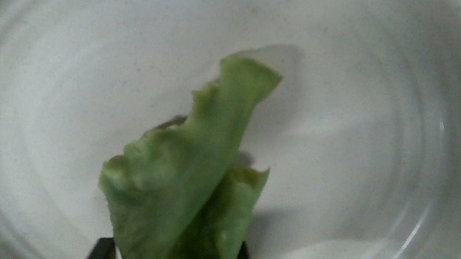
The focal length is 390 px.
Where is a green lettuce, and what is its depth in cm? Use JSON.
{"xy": [182, 196], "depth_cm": 11.1}
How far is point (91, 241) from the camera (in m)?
0.161
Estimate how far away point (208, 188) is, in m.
0.112
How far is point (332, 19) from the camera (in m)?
0.104
